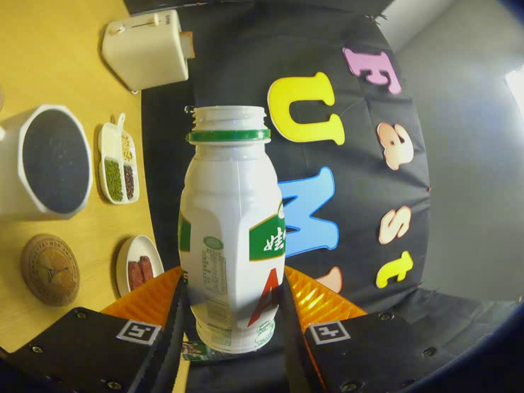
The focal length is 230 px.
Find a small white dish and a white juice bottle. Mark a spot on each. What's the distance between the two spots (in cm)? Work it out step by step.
Small white dish: at (139, 246), depth ≈ 43.8 cm
White juice bottle: at (230, 212), depth ≈ 9.2 cm
Offset across the image ≈ 25.7 cm
Depth offset = 43.8 − 9.2 = 34.6 cm
Total distance = √(offset across the image² + depth offset²) = √(25.7² + 34.6²) = 43.1 cm
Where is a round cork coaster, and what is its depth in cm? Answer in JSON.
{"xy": [57, 265], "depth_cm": 19.7}
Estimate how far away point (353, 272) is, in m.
0.851
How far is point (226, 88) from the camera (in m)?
0.870
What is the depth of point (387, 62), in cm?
100.8
